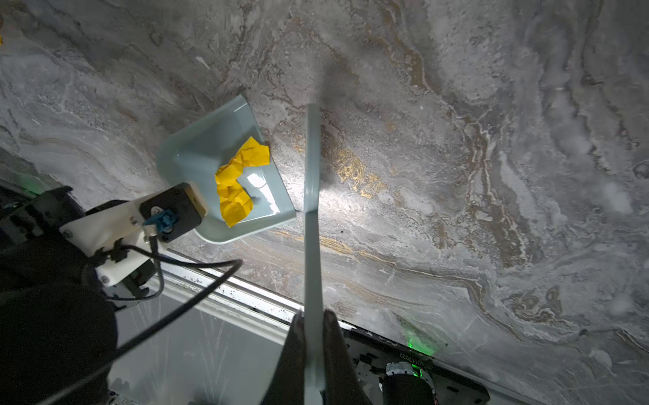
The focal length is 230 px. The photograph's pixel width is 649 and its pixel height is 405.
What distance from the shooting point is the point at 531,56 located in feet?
0.546

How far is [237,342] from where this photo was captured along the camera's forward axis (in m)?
0.370

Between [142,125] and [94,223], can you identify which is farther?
[142,125]

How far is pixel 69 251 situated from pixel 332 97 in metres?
0.233

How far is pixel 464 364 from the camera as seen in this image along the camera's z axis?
290 mm

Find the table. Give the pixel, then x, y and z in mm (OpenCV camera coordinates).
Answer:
(457, 176), at (133, -18, 208)

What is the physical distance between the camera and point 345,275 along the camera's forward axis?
279 mm

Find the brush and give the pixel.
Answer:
(311, 167)

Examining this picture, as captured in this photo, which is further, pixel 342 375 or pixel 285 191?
pixel 285 191

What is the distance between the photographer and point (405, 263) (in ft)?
0.834

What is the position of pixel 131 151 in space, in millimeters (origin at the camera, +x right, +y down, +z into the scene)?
(-223, -53, 279)

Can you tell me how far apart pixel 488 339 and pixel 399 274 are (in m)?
0.132

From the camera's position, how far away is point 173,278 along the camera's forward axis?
35.1 cm

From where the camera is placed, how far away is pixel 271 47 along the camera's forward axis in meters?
0.202

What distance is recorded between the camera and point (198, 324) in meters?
0.375

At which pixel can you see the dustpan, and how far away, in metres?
[190,154], 0.262 metres

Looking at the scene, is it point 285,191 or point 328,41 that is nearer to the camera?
point 328,41

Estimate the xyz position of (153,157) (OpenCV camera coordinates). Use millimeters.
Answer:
(-192, -45, 275)

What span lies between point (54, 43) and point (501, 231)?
1.640 ft

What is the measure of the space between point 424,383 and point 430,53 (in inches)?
14.19
